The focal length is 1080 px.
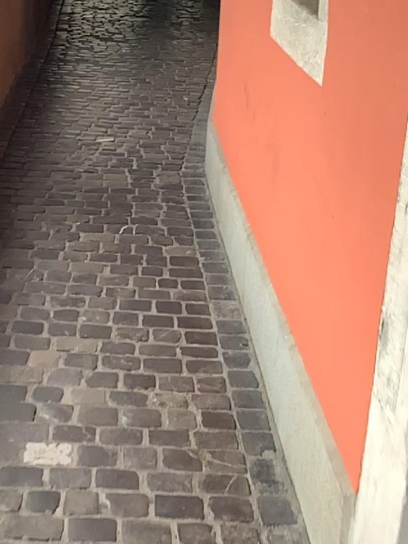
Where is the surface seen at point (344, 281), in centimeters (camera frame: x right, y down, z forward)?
(28, 2, 218)

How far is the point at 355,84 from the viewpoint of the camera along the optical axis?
210 centimetres

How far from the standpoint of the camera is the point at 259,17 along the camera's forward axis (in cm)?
349

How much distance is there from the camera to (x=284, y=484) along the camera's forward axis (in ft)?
7.62

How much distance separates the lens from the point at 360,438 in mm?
2105

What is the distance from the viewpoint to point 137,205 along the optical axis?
13.7 feet

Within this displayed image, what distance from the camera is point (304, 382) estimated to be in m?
2.34

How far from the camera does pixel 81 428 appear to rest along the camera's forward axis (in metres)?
2.59

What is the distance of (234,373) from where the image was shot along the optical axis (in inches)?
114

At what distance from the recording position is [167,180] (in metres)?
4.51
